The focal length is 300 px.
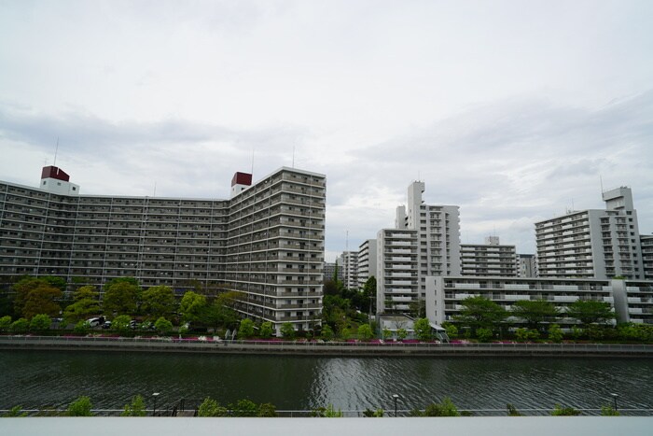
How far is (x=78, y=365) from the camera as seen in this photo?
2906 cm

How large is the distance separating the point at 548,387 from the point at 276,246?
111 feet

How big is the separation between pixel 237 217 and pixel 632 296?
66858mm

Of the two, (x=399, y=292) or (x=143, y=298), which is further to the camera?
(x=399, y=292)

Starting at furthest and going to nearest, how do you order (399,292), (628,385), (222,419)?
(399,292), (628,385), (222,419)

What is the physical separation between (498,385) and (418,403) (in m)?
9.76

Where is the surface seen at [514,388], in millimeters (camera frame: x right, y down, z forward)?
(16296, 14800, 25812)

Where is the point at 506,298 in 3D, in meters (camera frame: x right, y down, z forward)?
(27.52, 12.29, 45.62)

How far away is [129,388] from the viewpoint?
931 inches

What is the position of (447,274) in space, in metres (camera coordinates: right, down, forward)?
(25.50, 11.81, 62.84)

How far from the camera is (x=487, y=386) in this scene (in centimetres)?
2627

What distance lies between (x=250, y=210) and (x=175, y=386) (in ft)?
112

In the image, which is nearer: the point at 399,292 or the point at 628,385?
the point at 628,385

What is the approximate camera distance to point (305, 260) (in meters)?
43.8

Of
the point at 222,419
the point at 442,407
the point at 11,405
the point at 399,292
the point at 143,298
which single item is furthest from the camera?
the point at 399,292

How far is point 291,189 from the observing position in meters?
45.3

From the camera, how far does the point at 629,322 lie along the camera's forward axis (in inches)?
1666

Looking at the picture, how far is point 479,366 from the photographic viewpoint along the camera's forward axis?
32.1 metres

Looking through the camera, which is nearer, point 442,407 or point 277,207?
point 442,407

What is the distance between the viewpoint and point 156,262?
208ft

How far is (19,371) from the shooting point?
26.9 metres

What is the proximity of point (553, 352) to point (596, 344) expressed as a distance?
20.7 feet

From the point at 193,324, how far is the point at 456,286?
40207 mm
